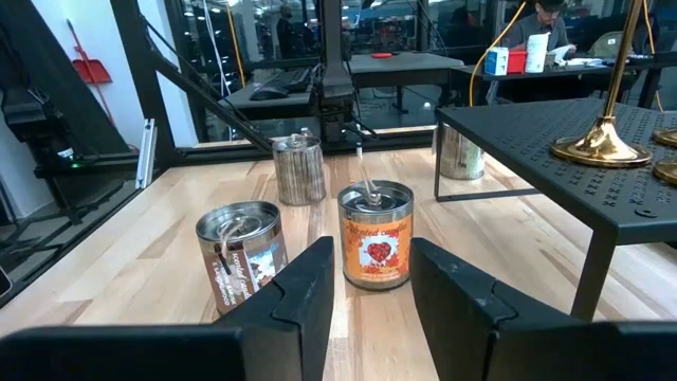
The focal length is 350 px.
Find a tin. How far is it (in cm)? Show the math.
Location: (243, 223)
Edge pixels: (206, 264), (283, 244)
Apparent size = √((283 - 206)² + (264 - 244)²) = 80 px
True size ≈ 6.8 cm
Depth = focal length × true size / apparent size = 350 × 6.8 / 80 = 29.8 cm
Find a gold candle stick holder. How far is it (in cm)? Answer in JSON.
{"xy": [598, 149], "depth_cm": 25.8}
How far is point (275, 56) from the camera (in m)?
3.285
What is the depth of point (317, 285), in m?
0.074
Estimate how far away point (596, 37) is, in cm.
267.9
